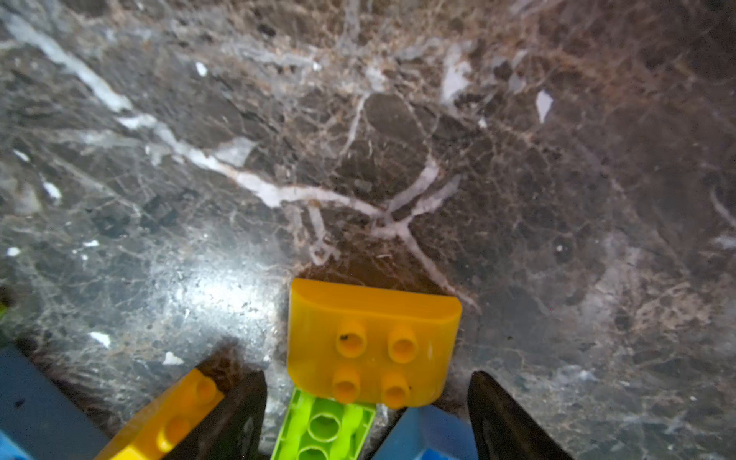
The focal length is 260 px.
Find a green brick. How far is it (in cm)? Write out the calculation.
Position in the image: (326, 428)
Edges: (283, 423), (364, 441)
Size in pixels = √((364 - 283)² + (441 - 423)²) = 83 px
Real size ≈ 3.3 cm
Depth = focal length × real size / size in pixels = 260 × 3.3 / 83 = 10.3 cm
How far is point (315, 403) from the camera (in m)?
0.10
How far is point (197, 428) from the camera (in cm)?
6.7
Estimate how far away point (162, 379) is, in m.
0.11
